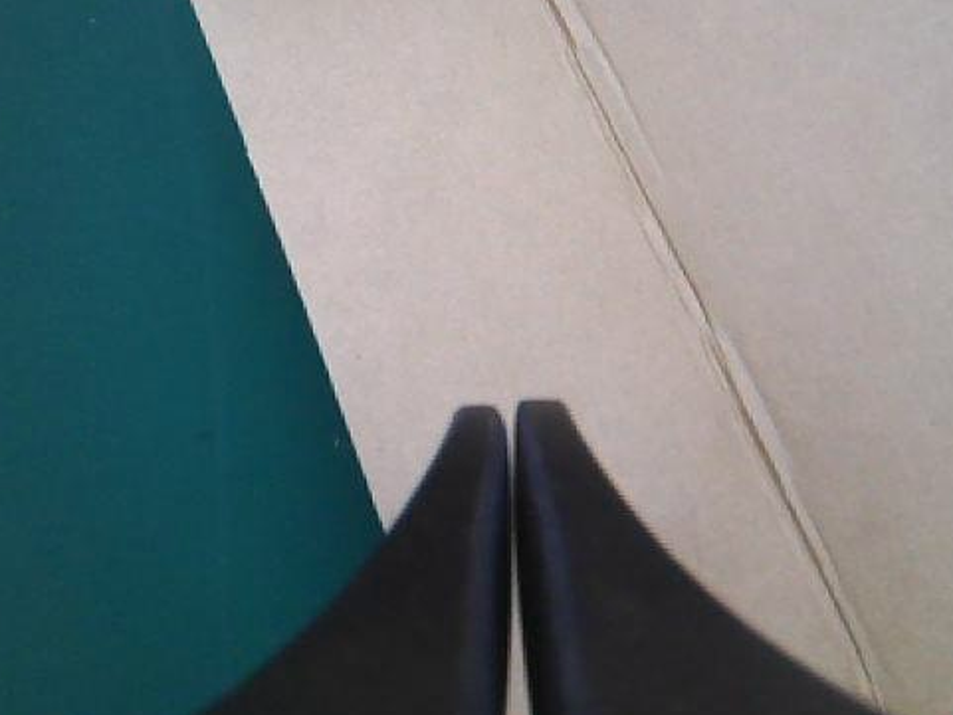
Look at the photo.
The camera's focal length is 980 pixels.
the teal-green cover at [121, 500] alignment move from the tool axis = left by 12 cm and down by 13 cm
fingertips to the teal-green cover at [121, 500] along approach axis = 17 cm
